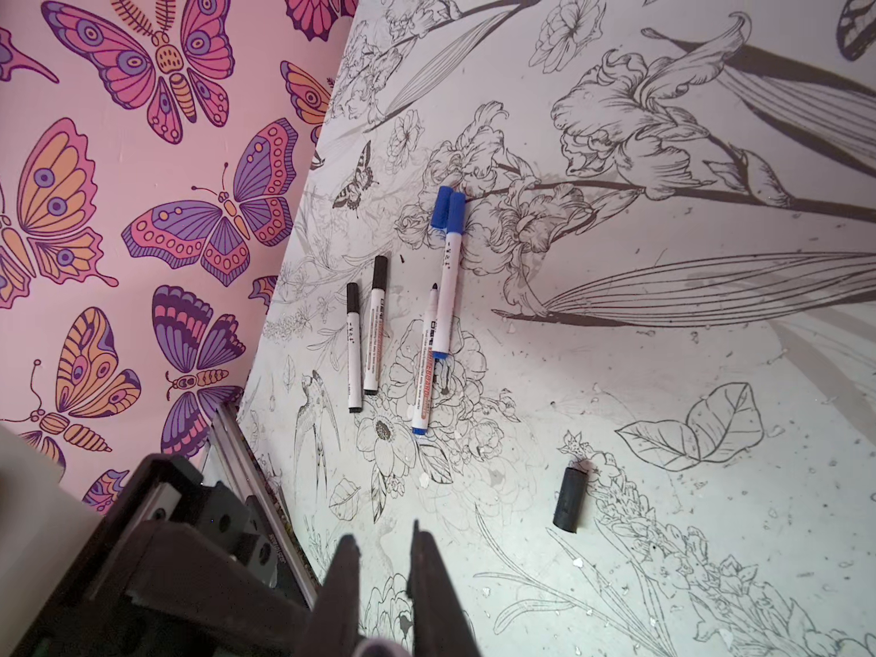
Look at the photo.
To line up with the blue cap near 445,190, should the gripper head left or head right?
A) left
B) right
Answer: B)
Is the black pen cap near 379,259 within 0.6 inches of the axis the gripper points along?
A) Yes
B) No
Answer: B)
